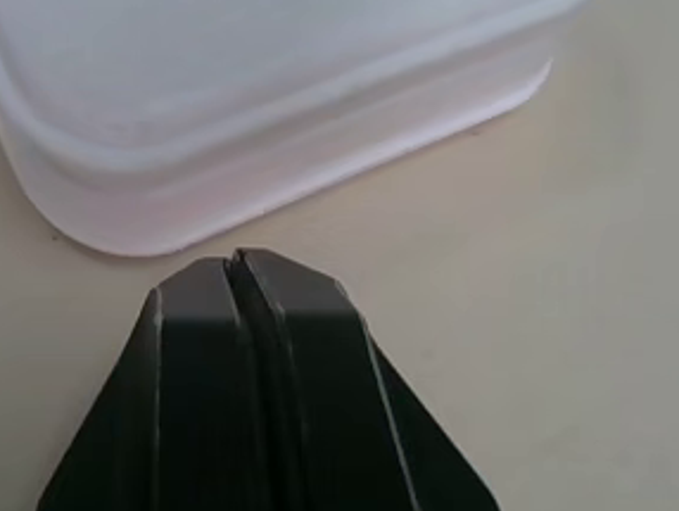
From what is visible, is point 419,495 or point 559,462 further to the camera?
point 559,462

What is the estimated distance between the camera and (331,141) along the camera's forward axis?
0.107 meters

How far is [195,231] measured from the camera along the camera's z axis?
11.0cm

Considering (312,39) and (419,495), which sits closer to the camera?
(419,495)

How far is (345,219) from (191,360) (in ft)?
0.181

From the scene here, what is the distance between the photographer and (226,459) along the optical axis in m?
0.060

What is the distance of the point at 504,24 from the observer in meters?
0.107

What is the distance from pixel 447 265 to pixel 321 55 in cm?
3.4

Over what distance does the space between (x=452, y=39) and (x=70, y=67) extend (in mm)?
41

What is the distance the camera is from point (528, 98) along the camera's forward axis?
12.7cm

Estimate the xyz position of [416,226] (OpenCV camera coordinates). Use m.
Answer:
(0.009, -0.004, 0.122)

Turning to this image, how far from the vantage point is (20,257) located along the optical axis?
0.106 m

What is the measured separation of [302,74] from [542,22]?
0.102 ft

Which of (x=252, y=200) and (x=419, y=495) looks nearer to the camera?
(x=419, y=495)

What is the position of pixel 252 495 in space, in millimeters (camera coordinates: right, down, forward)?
(-5, 15, 59)

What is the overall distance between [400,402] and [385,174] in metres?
0.057

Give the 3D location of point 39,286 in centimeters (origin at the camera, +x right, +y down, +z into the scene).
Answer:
(-3.5, 0.4, 10.5)

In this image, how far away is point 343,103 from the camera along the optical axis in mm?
100

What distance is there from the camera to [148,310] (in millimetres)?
77

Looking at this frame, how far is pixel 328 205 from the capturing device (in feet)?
0.404
